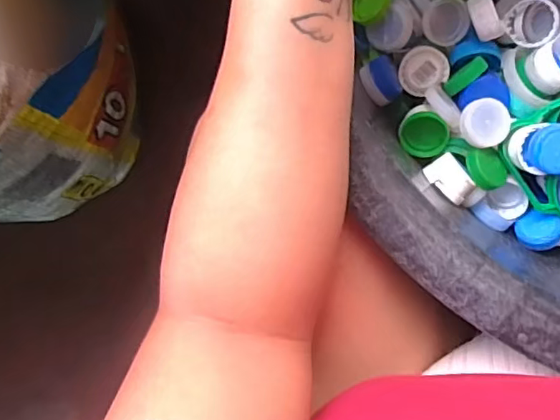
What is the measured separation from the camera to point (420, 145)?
358 millimetres

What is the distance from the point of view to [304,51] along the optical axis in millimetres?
227

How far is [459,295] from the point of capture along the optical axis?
29.0cm

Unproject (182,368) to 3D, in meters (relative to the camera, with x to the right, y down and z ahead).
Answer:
(-0.042, 0.068, 0.230)

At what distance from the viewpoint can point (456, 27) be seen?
36.7cm

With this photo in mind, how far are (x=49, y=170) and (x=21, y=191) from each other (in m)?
0.037

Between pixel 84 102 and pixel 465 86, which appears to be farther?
pixel 84 102

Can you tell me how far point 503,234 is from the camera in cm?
36.8

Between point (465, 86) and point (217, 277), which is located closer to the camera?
point (217, 277)

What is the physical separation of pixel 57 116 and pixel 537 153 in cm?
41.0

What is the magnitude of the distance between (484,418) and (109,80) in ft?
1.669

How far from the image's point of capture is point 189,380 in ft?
0.738

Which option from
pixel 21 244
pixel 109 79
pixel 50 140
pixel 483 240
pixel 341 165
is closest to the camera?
pixel 341 165

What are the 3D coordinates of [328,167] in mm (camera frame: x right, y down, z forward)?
(22, -20, 247)

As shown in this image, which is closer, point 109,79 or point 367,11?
point 367,11

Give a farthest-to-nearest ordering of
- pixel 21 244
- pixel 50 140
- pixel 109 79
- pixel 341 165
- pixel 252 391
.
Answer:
pixel 21 244 → pixel 109 79 → pixel 50 140 → pixel 341 165 → pixel 252 391

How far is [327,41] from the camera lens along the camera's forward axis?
0.762 feet

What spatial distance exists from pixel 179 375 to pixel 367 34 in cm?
26.0

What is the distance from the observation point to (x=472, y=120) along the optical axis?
341 mm

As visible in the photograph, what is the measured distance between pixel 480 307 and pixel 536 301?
30 millimetres

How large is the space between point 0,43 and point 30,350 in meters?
0.677

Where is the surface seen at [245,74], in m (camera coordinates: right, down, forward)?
(-0.015, -0.059, 0.231)

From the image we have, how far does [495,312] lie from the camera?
289 millimetres
